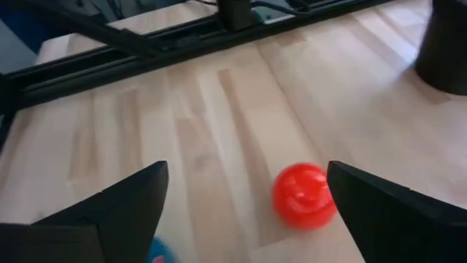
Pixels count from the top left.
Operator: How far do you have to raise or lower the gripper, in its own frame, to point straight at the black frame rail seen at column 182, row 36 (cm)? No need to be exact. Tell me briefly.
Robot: Estimate: 6 centimeters up.
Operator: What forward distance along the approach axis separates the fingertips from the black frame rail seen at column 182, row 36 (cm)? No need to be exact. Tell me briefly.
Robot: Approximately 31 centimeters.
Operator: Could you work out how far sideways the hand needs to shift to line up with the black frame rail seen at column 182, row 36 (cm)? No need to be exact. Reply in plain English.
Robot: 9 centimeters left to line up with the black frame rail seen at column 182, row 36.
